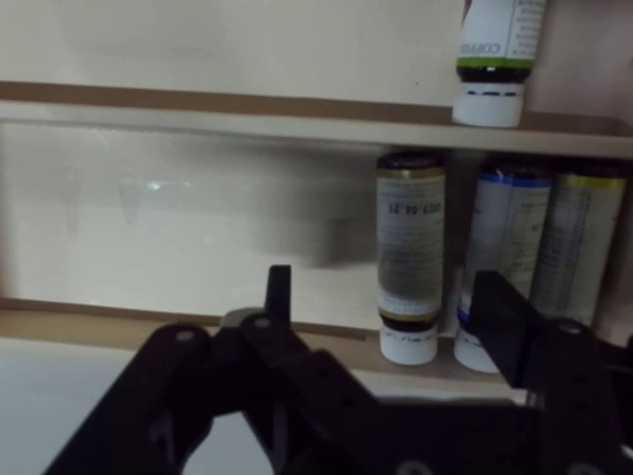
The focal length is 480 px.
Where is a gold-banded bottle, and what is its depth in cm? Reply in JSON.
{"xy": [410, 245], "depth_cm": 17.1}
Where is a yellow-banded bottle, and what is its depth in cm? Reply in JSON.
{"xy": [584, 238], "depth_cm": 16.4}
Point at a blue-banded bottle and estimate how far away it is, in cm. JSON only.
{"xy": [507, 221], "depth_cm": 16.5}
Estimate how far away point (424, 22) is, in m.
0.17
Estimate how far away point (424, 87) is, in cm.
17.5
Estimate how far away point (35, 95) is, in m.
0.18
